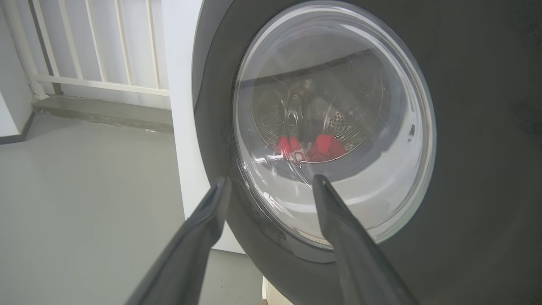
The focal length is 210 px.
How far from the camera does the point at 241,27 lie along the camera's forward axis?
0.330m

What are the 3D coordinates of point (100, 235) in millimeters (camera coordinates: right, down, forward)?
(-556, 230, 652)

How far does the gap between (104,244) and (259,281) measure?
49.7 cm

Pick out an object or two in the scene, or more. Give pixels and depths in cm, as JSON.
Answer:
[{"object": "white railing", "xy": [96, 48], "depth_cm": 116.4}, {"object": "clothes", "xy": [313, 148], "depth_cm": 51.0}]

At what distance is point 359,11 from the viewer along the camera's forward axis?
0.324 metres

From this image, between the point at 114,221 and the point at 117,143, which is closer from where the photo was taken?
the point at 114,221

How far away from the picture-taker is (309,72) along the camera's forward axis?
1.360 ft

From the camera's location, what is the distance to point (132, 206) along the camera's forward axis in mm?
781

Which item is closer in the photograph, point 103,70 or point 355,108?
point 355,108

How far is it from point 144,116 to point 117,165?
473 millimetres

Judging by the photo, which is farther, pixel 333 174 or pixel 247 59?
pixel 333 174

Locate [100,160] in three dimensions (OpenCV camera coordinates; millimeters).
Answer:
(-867, -21, 1018)

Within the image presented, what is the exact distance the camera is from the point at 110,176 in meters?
0.920

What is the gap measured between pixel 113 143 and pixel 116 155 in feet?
0.549

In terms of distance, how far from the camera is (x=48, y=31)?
1135mm

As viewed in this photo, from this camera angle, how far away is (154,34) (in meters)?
1.098

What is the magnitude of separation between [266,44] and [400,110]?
11.14 inches

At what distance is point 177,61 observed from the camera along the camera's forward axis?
37.5 cm
